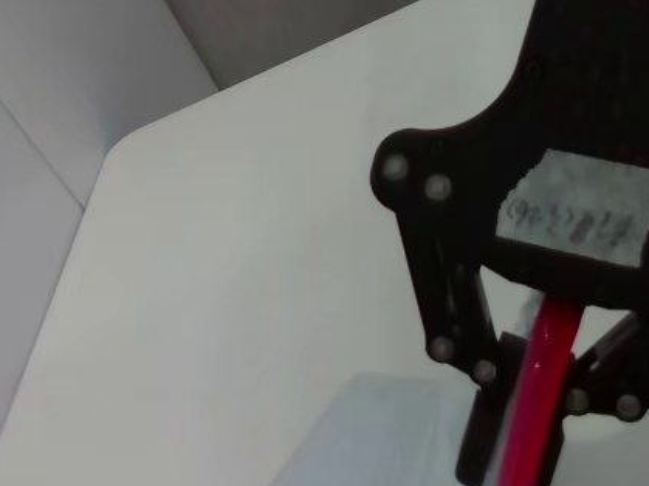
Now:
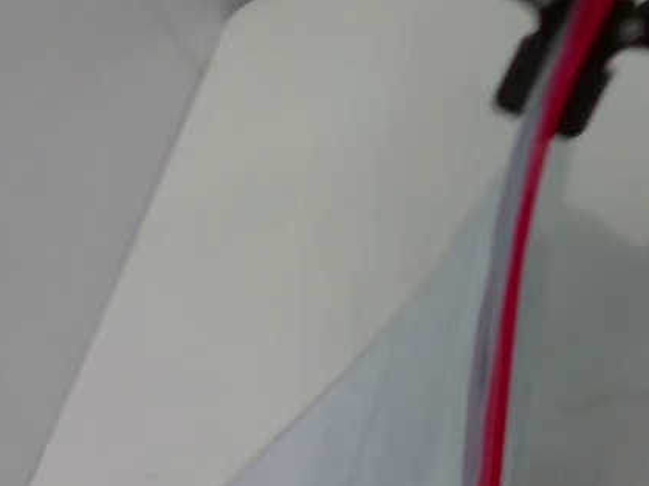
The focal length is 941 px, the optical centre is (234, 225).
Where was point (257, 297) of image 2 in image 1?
[143, 455]
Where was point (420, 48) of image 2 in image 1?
[295, 184]
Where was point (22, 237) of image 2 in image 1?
out of view
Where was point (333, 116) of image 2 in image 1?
[215, 254]
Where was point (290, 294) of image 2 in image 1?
[176, 451]
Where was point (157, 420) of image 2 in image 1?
out of view
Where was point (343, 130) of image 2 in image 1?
[224, 269]
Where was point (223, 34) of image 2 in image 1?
[106, 166]
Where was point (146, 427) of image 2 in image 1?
out of view
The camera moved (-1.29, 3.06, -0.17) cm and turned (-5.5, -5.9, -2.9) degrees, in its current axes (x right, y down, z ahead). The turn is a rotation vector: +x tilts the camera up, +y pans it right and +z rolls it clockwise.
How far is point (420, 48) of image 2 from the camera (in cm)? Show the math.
Match in image 1: (295, 184)
Lens distortion: small
With the camera's turn undone = (295, 184) rotated by (5.5, 5.9, 2.9) degrees = (399, 97)
Disparity in y = 97 − 48 = 49 px
Pixels from centre = 97 − 225 = -128 px
Depth = (focal length × move down − pixels from centre × move ahead) / disparity = (941 × 3.06 − (-128) × (-0.17)) / 49 = (2879.46 − 21.76) / 49 = 2857.7 / 49 = 58.3 cm
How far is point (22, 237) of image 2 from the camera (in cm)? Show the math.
Match in image 1: out of view, so can't triangulate
Estimated depth ≈ 50.9 cm
